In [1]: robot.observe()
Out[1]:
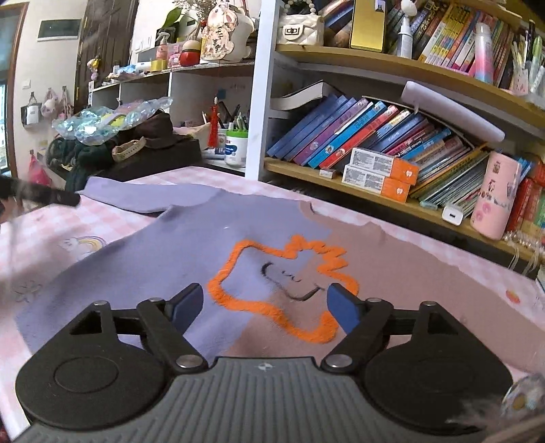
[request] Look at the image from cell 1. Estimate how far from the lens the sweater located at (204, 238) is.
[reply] 311 millimetres.
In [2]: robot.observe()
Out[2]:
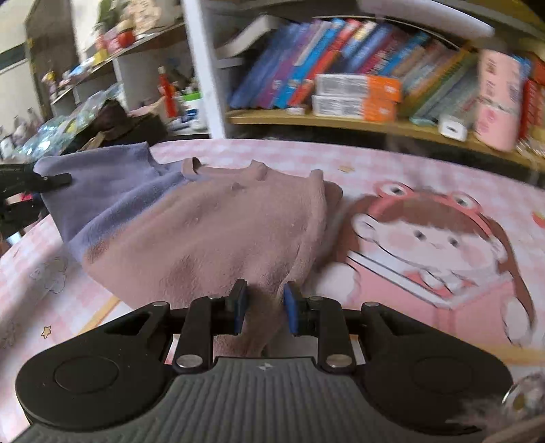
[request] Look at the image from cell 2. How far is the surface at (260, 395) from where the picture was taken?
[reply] 46 millimetres.
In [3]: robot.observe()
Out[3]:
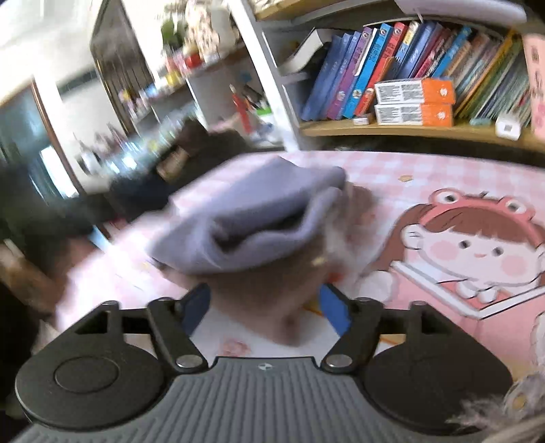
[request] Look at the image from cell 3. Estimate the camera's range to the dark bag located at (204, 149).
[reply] 665 millimetres.
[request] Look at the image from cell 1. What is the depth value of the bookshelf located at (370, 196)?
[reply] 484 millimetres.
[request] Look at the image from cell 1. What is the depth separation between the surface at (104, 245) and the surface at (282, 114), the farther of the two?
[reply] 313 millimetres.
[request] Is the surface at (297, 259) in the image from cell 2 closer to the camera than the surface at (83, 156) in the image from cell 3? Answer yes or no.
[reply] Yes.
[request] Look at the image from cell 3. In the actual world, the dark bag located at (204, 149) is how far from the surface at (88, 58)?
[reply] 2536 millimetres.
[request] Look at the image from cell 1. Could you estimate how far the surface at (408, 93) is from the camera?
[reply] 368 millimetres.
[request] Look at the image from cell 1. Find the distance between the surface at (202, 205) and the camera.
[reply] 395 millimetres.
